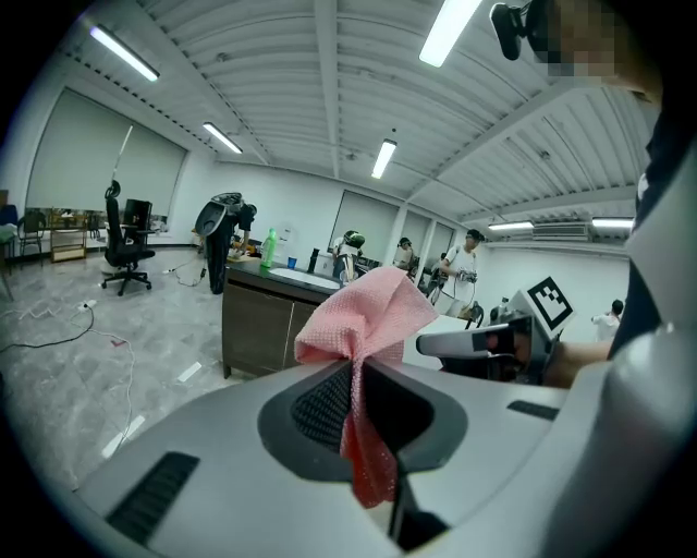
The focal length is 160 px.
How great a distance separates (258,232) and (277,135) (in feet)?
7.841

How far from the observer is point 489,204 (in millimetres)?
2785

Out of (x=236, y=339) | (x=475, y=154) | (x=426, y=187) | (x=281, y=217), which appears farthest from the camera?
(x=281, y=217)

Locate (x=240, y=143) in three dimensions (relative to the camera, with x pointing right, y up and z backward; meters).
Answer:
(-2.525, 3.070, -2.654)

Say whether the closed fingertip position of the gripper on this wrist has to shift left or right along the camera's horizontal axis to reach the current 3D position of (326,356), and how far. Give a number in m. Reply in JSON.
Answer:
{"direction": "left", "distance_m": 0.026}

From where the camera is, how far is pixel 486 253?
423.5cm

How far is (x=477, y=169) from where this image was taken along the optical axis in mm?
2023

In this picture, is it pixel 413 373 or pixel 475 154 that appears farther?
pixel 475 154

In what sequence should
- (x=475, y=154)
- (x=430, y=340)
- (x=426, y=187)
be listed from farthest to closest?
(x=426, y=187) > (x=475, y=154) > (x=430, y=340)

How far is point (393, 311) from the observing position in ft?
0.416

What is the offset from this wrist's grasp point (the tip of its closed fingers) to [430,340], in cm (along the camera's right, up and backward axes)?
(8.1, -1.7, -6.1)

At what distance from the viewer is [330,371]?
3.36 inches

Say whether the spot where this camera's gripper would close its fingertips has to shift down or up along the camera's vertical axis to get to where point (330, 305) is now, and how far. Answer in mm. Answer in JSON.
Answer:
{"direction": "up", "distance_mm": 34}

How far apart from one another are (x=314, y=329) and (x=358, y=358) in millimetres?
36

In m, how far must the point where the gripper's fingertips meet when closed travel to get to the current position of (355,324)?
0.023

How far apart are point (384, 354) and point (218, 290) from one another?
8.283ft

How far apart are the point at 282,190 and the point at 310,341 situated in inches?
189.65

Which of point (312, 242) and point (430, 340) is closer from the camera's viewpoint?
point (430, 340)

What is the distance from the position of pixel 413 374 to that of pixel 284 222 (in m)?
4.571

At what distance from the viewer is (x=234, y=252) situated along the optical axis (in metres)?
2.205

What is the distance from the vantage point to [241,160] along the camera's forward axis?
3461 millimetres

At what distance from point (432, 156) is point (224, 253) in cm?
346.8

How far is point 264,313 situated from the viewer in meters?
0.782

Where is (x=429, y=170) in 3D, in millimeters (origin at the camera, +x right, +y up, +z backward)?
(1487, 2087, -2657)

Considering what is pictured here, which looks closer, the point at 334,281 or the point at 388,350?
the point at 388,350

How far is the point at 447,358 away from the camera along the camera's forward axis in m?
0.171

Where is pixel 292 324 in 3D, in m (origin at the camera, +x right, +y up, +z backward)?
(-0.309, -0.234, -0.809)
